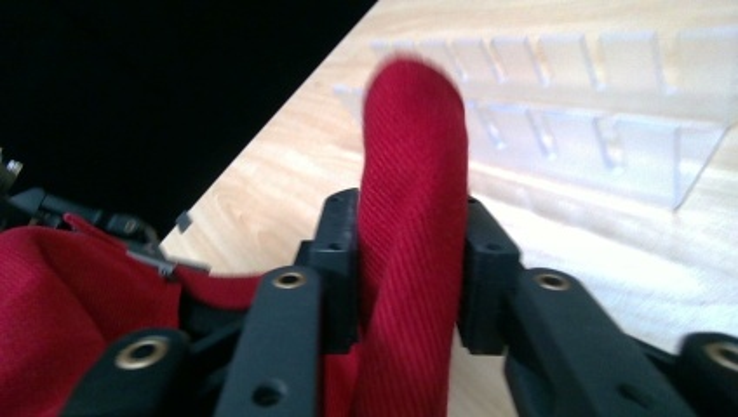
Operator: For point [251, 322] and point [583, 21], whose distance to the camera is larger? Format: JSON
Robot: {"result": "point [583, 21]"}
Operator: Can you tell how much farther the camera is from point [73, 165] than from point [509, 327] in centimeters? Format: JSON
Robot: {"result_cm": 63.6}
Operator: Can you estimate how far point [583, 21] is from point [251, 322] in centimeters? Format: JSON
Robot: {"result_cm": 40.3}
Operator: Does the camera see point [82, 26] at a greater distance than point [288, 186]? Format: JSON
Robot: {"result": true}
